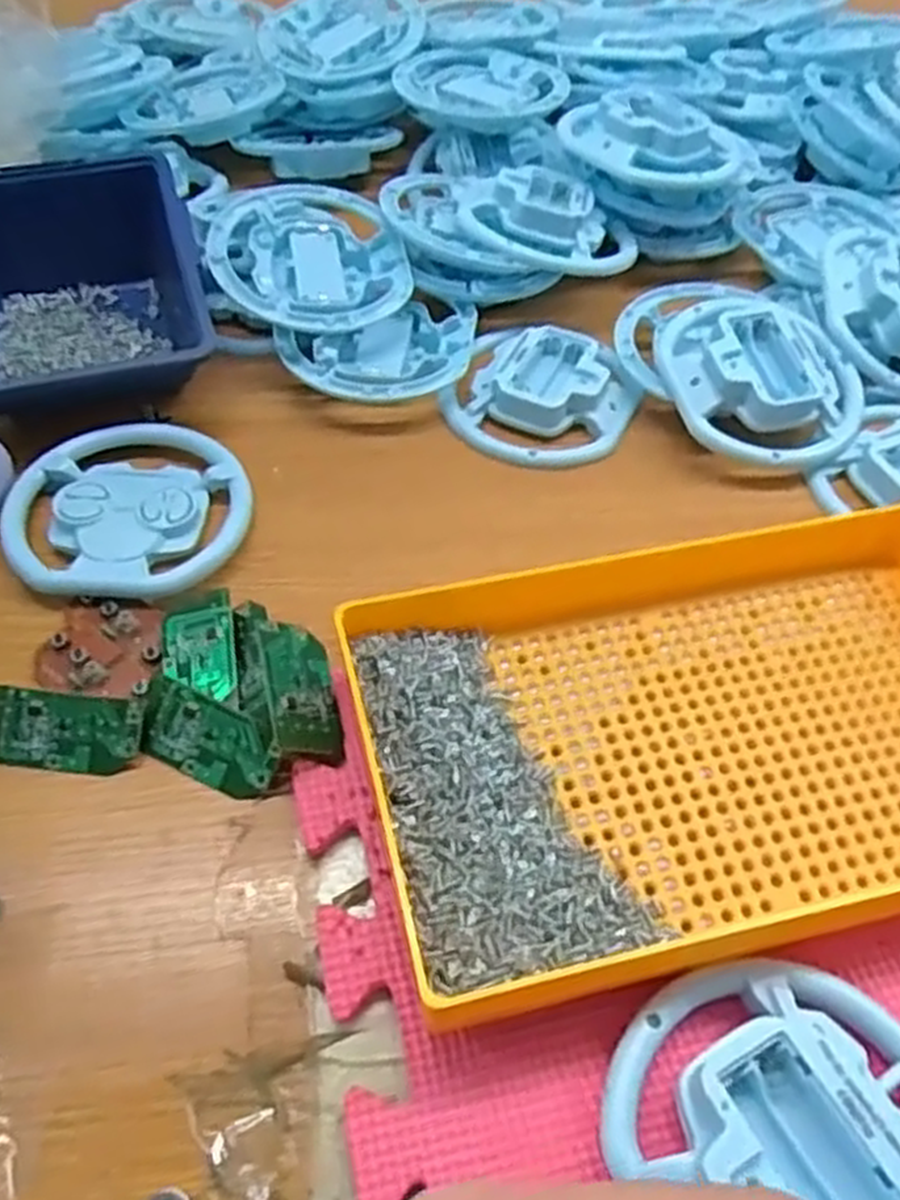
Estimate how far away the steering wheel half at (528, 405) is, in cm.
47.6
